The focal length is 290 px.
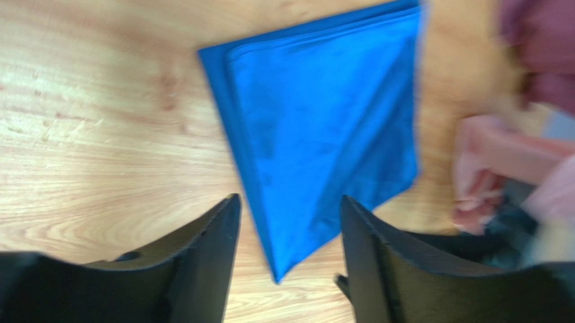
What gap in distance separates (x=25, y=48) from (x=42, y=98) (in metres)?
0.028

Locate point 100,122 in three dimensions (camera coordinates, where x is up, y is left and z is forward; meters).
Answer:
(0.029, 0.131, 0.198)

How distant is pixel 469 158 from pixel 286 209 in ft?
1.114

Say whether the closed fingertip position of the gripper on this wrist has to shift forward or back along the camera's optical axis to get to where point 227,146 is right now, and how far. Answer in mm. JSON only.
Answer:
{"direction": "forward", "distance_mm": 105}

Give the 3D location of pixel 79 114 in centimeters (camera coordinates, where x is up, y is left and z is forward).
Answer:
(3.3, 14.0, 19.1)

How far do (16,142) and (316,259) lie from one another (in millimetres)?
304

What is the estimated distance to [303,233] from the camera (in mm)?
336

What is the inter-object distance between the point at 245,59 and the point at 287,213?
0.530 feet

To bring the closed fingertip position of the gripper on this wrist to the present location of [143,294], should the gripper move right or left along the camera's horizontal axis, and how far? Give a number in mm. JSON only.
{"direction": "left", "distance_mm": 26}

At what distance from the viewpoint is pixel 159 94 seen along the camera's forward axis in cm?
21.3

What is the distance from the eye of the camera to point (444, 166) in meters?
0.474

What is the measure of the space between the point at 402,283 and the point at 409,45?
34.5cm

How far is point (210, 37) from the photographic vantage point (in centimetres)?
22.1

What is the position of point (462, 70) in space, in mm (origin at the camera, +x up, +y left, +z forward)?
(138, -249, 423)

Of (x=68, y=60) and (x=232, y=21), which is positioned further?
(x=232, y=21)

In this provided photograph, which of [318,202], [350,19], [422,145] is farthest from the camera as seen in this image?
[422,145]

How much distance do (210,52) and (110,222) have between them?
15.0 centimetres

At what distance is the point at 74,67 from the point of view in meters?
0.182

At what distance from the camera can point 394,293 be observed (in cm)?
7.2

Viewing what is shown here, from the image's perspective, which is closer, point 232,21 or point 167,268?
point 167,268

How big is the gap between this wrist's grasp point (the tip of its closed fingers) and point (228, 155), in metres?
0.124

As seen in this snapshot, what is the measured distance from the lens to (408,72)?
1.171 ft

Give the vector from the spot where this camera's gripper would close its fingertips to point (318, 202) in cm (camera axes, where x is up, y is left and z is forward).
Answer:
(-2.4, -3.1, 18.6)

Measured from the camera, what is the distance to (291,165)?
0.981 ft

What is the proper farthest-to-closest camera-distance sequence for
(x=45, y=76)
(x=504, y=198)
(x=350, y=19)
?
(x=504, y=198), (x=350, y=19), (x=45, y=76)

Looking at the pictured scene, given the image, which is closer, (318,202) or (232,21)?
(232,21)

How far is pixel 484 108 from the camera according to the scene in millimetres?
494
